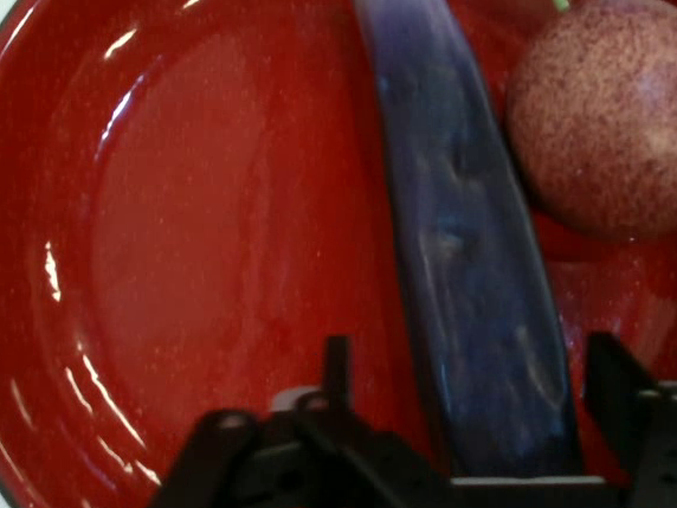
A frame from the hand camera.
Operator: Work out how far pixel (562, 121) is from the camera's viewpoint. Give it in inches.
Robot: 7.3 in
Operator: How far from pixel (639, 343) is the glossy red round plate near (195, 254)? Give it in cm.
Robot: 14.0 cm
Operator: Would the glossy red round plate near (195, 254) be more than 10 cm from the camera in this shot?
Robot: yes
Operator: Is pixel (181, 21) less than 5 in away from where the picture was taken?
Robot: no
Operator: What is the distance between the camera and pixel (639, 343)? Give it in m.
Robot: 0.215 m
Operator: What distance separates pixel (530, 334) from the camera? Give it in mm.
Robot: 183 mm
